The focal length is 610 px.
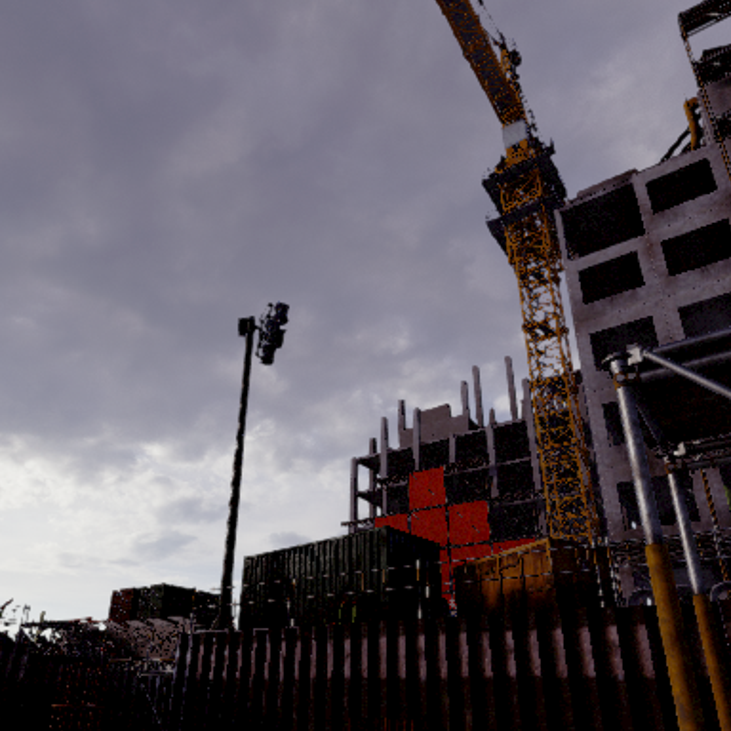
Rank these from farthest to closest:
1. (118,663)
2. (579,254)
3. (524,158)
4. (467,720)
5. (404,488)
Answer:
(404,488)
(524,158)
(579,254)
(118,663)
(467,720)

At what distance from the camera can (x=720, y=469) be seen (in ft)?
90.8

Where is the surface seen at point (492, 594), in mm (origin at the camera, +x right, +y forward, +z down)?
(3115, 14713, 5703)

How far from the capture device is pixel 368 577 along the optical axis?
1572 cm

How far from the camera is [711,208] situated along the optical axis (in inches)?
1243

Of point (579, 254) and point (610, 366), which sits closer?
point (610, 366)

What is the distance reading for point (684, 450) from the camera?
4367 mm

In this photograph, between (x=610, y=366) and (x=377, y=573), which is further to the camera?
(x=377, y=573)

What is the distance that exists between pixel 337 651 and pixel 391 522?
45715mm

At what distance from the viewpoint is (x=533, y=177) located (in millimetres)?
53260

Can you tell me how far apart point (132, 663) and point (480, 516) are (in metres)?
34.0

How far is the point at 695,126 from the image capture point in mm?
35457

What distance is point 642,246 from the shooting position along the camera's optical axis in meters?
32.6

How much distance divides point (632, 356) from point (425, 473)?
57.2 metres

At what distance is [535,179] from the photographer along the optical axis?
5358 centimetres

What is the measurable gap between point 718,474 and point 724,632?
692 inches

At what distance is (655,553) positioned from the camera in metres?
2.80

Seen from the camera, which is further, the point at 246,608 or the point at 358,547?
the point at 246,608

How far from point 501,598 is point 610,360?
12.5m

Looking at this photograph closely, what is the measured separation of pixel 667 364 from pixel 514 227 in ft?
171

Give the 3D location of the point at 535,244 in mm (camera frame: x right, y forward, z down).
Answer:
(14475, 54574, -10018)

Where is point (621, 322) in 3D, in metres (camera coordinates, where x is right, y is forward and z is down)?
(12.60, 31.36, -1.93)

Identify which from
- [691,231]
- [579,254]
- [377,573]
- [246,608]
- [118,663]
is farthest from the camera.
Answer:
[579,254]
